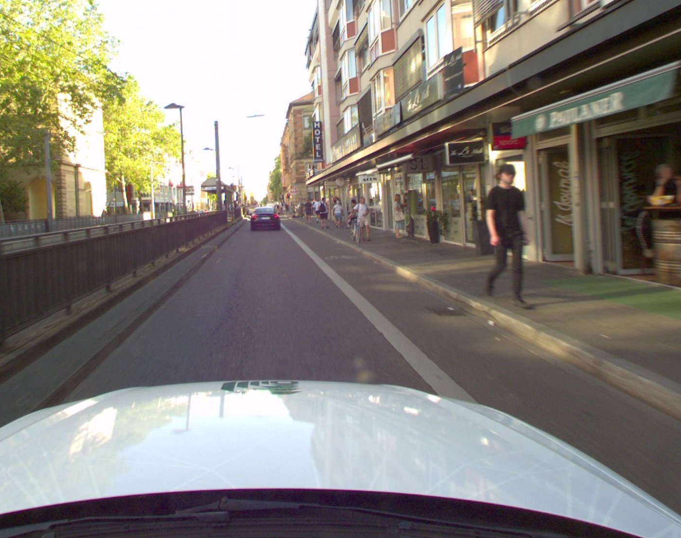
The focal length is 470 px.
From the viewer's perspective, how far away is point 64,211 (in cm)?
4047

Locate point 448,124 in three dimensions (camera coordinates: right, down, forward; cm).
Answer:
(246, -340, 1145)

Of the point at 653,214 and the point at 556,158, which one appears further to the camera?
the point at 556,158

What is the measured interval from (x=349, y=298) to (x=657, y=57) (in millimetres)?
5152

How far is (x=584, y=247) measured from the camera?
8.77 m

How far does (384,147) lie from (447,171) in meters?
3.03

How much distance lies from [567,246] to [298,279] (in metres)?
5.45

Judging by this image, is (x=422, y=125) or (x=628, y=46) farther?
(x=422, y=125)

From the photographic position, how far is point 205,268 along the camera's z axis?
1148 cm

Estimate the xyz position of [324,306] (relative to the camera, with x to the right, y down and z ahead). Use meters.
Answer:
(-0.30, 0.54, 7.21)

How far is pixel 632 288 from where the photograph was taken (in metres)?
7.45

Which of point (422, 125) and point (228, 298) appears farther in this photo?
point (422, 125)

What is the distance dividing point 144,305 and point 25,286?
2.42 metres

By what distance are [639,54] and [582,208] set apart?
2.83m

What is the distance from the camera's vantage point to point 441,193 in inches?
594

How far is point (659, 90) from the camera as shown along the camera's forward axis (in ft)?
17.9

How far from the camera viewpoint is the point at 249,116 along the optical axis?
125ft

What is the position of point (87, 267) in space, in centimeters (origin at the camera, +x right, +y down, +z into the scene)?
(-322, 1, 558)

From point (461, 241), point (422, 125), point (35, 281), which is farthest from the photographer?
point (461, 241)

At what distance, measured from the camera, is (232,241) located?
783 inches

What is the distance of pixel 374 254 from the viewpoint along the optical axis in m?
13.3

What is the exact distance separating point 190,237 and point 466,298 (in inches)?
361

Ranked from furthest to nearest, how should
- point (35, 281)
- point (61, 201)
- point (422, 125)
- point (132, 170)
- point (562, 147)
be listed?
point (132, 170) > point (61, 201) > point (422, 125) > point (562, 147) > point (35, 281)
